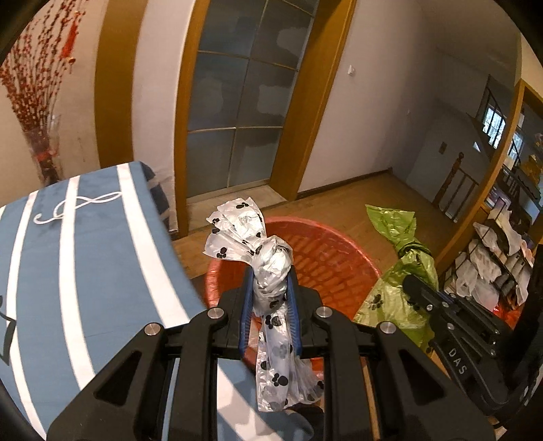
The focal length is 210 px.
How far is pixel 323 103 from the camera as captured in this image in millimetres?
1278

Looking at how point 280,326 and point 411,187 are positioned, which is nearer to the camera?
point 280,326

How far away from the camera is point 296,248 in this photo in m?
0.415

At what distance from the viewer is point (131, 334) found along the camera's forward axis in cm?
15.8

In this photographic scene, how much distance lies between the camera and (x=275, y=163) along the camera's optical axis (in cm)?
179.6

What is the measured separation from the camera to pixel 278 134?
163.7 centimetres

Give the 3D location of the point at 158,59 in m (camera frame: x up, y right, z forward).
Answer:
(0.625, -0.436, 0.541)

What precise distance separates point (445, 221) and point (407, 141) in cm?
163.4

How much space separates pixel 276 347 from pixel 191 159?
1.387m

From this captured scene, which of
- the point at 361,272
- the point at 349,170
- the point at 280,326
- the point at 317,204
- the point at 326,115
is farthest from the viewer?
the point at 349,170

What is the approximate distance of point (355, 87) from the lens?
1.403 meters

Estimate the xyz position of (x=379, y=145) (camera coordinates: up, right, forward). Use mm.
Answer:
(1011, 1465, 2420)

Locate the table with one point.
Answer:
[85, 257]

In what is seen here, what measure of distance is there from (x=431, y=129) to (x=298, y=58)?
4337 millimetres

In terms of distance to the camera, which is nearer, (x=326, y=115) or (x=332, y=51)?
(x=332, y=51)

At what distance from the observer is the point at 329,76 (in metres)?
1.140

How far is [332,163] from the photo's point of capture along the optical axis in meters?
1.908

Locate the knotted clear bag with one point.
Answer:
(268, 281)

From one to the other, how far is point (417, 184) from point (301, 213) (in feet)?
11.935
